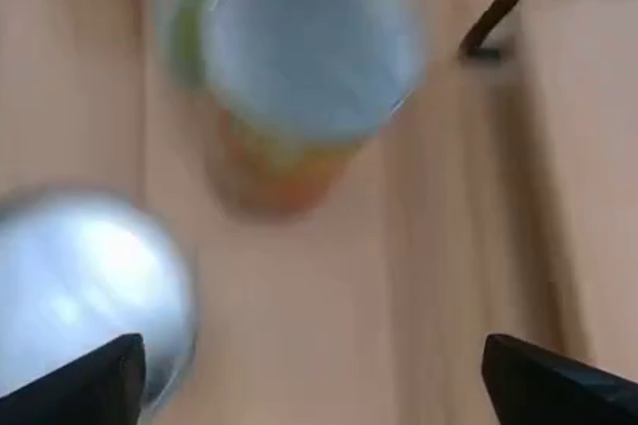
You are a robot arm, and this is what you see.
Are the fingers to the right of the silver-topped can located at (56, 304)? (Y/N)
Y
To reach the silver-topped can located at (56, 304), which way would the orange-sided can located at (301, 79) need to slide across the image, right or left?
left
The orange-sided can located at (301, 79) remains still. In the picture, must the silver-topped can located at (56, 304) travel down or up to get to it?
up
